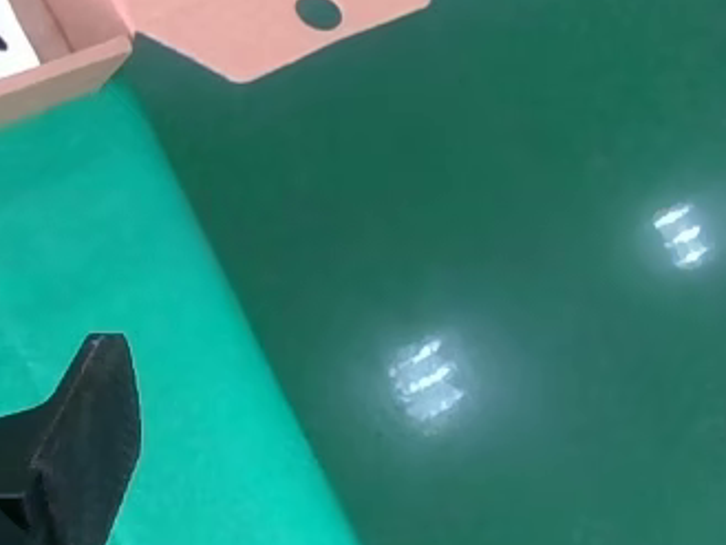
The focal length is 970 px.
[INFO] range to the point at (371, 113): 56.8 cm
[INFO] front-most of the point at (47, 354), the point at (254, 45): the point at (47, 354)
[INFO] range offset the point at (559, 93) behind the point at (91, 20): 16.3 cm
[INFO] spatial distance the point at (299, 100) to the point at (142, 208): 11.8 cm
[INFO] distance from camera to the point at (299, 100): 54.2 cm
